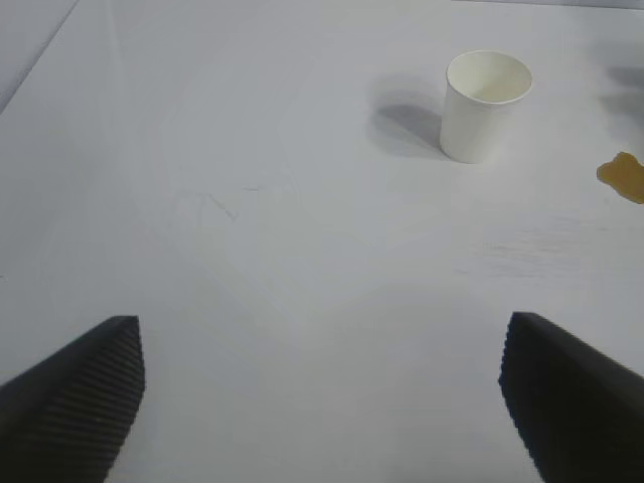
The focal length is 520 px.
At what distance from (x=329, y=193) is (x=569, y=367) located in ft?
1.278

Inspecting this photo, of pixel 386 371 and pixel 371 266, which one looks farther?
pixel 371 266

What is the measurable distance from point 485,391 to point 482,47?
419mm

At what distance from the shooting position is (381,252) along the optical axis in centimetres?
44.0

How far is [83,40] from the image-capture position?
24.04 inches

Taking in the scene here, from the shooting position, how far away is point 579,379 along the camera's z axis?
9.3cm

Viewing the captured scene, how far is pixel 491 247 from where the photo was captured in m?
0.444

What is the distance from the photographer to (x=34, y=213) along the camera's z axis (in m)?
0.459

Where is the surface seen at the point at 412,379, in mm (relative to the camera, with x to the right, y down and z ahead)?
(60, 110, 373)

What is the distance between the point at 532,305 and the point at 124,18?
1.856ft

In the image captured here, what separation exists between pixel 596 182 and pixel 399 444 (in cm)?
31.1

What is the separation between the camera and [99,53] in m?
0.597

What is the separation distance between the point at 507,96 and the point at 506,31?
7.72 inches

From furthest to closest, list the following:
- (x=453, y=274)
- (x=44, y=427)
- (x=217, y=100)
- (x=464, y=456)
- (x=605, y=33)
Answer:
(x=605, y=33) → (x=217, y=100) → (x=453, y=274) → (x=464, y=456) → (x=44, y=427)

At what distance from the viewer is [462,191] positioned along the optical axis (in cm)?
48.3

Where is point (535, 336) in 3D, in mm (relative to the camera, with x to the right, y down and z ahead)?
(43, 23, 108)

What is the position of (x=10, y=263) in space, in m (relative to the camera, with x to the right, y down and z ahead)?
(-0.260, 0.029, 0.428)

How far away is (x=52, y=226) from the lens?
1.480 feet

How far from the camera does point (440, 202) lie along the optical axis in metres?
0.475

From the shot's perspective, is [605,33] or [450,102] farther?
[605,33]

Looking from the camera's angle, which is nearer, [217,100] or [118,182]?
[118,182]

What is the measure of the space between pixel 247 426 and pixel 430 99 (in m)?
0.381

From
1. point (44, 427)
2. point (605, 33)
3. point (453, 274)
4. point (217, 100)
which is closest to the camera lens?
point (44, 427)
